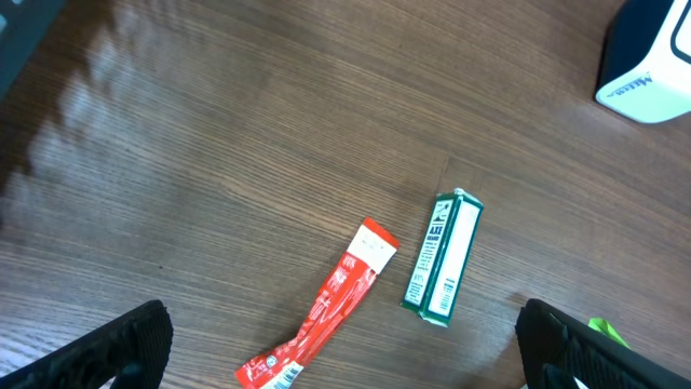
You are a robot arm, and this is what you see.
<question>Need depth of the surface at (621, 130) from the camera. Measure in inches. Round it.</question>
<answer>That's 14 inches.</answer>
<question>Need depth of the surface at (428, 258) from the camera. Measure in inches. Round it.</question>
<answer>That's 11 inches.</answer>
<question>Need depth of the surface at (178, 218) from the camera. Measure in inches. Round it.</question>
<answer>That's 10 inches.</answer>
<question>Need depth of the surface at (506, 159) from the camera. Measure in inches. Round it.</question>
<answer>That's 13 inches.</answer>
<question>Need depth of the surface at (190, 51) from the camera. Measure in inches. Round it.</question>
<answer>That's 10 inches.</answer>
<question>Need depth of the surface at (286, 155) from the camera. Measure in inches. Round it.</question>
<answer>That's 11 inches.</answer>
